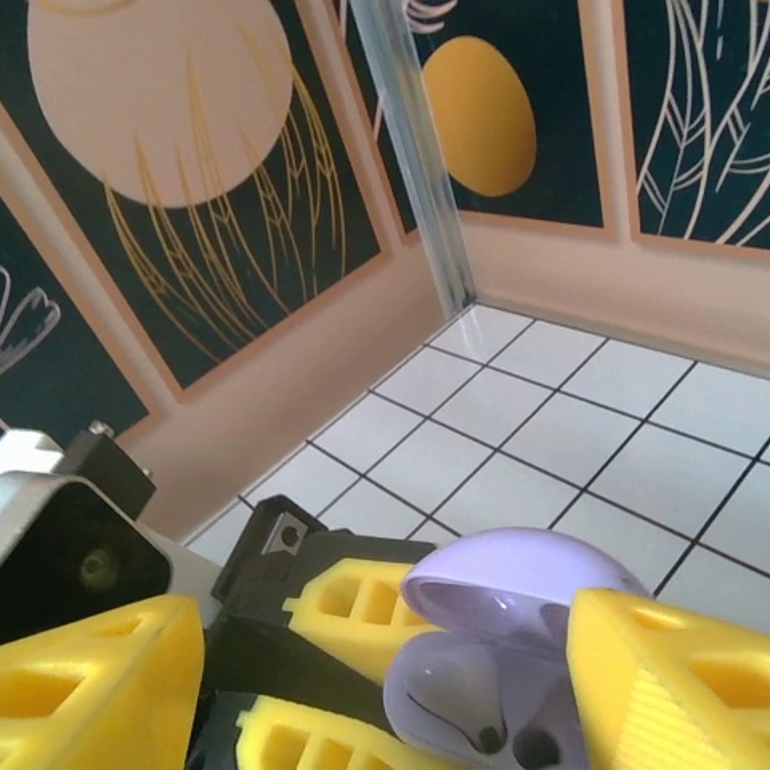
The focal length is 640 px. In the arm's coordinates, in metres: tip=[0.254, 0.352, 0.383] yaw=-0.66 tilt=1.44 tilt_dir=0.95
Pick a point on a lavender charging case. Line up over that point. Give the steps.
Lavender charging case: pixel (501, 586)
Going straight down, the gripper lands at: (434, 719)
Gap right in the picture ≈ 0.017 m
Gap up in the picture ≈ 0.011 m
Picture right, in the arm's axes = (cos(yaw), sin(yaw)) = (cos(-0.66), sin(-0.66)) = (0.790, -0.613)
Picture up, in the arm's axes = (-sin(yaw), cos(yaw)) = (0.613, 0.790)
Move = gap right × picture right + gap up × picture up = 0.017 × (0.790, -0.613) + 0.011 × (0.613, 0.790) = (0.020, -0.002) m
New position = tip + move = (0.254, 0.352) + (0.020, -0.002) = (0.274, 0.350) m
Distance to move = √(0.020² + (-0.002)²) = 0.02010 m
Lined up before the move (within 0.02 m)? 0.02010 ≥ 0.02, so no
